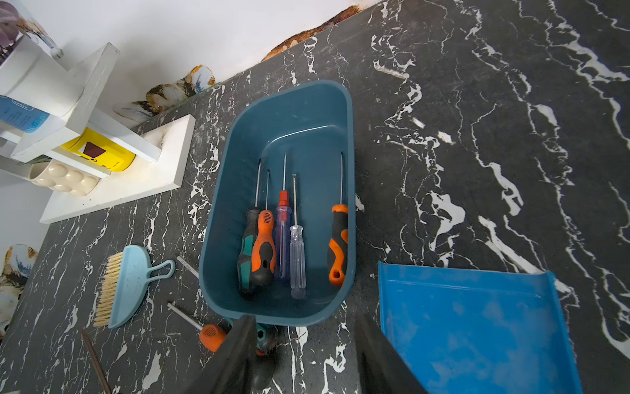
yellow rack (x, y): not found
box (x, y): (289, 113)
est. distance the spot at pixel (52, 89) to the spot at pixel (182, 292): 28.5 cm
